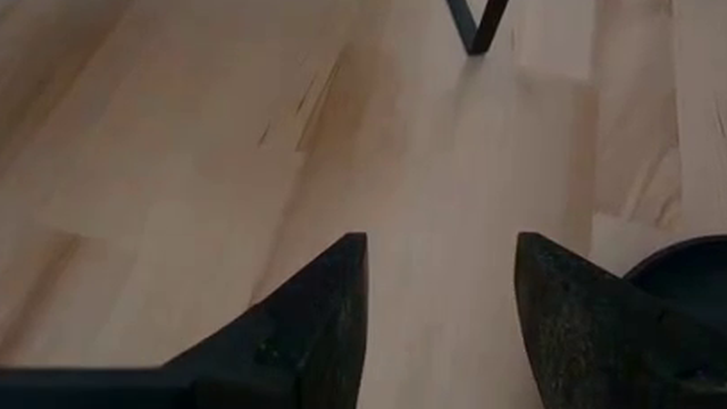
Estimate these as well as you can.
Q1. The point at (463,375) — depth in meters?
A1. About 0.234m.

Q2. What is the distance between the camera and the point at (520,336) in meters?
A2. About 0.243m.

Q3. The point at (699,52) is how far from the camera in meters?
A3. About 0.333m.

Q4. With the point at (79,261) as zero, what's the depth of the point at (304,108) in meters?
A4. About 0.044m.

